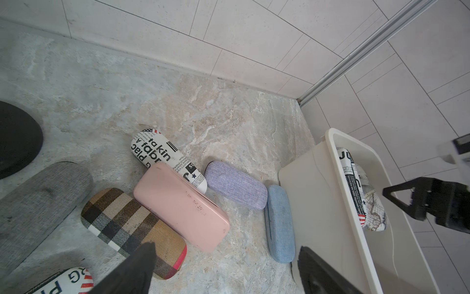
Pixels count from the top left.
distance, fingertips to the plaid case at x=132, y=229: 19.8 centimeters.
L/R offset from the fingertips to the pink case at x=180, y=206: Left 7.7 centimeters.
jaw tips to the pink case at x=180, y=206 forward along the approach axis: 13.8 centimeters.
